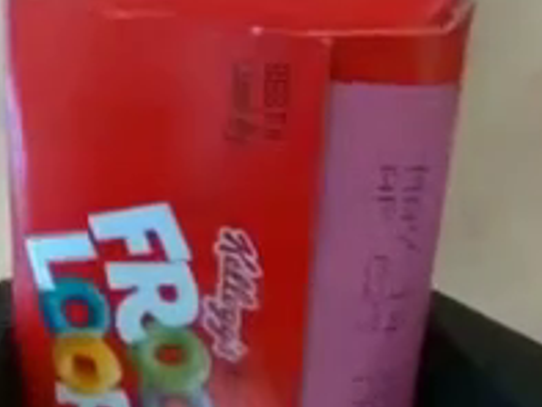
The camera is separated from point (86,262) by 0.077 meters.
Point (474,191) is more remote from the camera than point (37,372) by 0.115 meters.
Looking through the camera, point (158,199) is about 0.075 meters away.
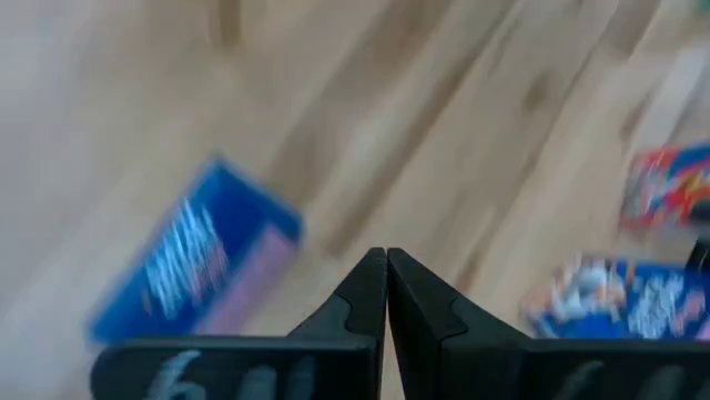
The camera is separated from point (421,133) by 0.278 meters.
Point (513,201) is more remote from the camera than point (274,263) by 0.061 meters.
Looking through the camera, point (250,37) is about 0.241 meters away.
